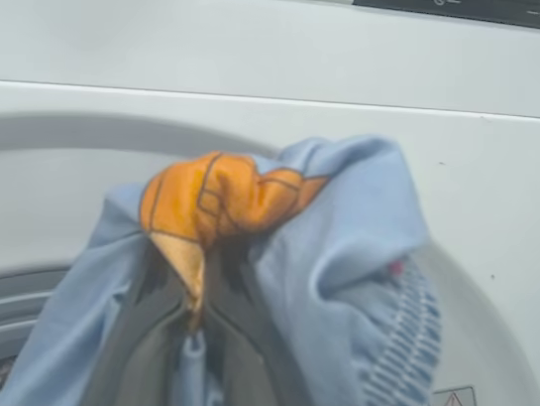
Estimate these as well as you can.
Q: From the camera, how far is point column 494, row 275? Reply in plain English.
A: Depth: 22.4 cm.
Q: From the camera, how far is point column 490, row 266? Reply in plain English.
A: Depth: 22.2 cm.
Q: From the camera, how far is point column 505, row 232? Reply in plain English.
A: Depth: 22.0 cm.
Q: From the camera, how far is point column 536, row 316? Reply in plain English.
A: Depth: 23.7 cm.
